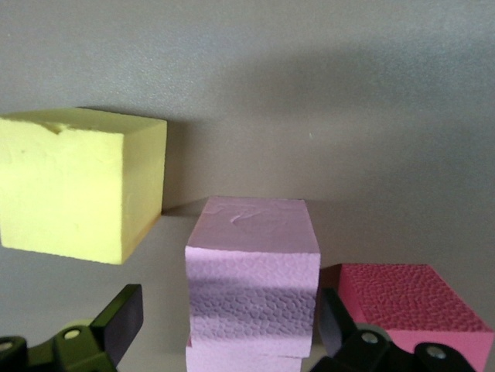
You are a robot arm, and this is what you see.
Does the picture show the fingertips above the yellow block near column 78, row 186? no
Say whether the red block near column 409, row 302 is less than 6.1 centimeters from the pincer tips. no
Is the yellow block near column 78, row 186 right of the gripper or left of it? left
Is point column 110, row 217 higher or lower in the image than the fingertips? higher
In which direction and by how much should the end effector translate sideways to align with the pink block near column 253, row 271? right by 1.2 centimeters
